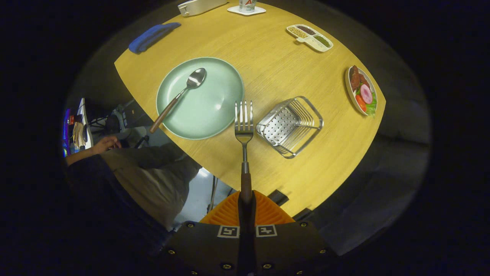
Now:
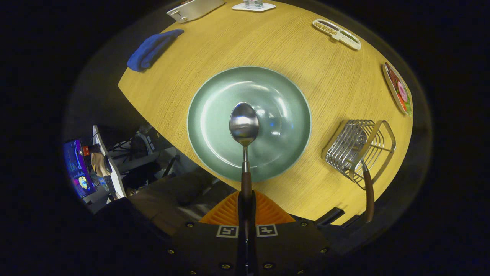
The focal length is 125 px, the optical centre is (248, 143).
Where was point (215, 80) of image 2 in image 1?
[184, 65]
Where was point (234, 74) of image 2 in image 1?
[198, 62]
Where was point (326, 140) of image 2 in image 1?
[259, 117]
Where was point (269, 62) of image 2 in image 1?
[228, 56]
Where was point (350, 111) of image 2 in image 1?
[289, 97]
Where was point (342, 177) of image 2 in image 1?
[276, 154]
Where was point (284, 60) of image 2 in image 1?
[241, 55]
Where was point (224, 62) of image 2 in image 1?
[197, 53]
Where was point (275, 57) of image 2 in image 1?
[234, 53]
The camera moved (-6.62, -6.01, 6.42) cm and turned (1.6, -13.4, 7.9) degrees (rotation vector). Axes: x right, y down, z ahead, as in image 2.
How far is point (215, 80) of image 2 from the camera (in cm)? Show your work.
Match in image 1: (184, 65)
Lens distortion: too large to triangulate
Depth ≈ 18.8 cm
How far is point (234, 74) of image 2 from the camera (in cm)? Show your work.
Match in image 1: (198, 62)
Lens distortion: too large to triangulate
Depth ≈ 18.7 cm
